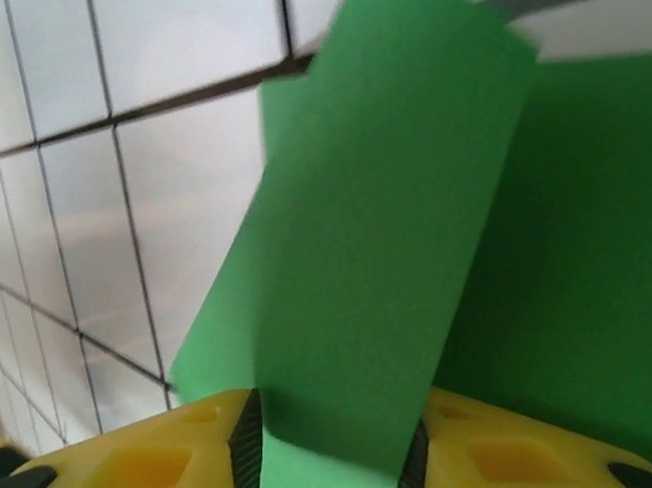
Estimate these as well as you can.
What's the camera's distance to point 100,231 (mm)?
211 mm
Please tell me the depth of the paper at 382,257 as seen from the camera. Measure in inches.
2.9 in
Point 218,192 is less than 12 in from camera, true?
yep
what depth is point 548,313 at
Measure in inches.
3.0 in
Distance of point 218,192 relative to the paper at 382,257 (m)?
0.076 m
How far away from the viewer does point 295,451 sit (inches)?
3.6 in
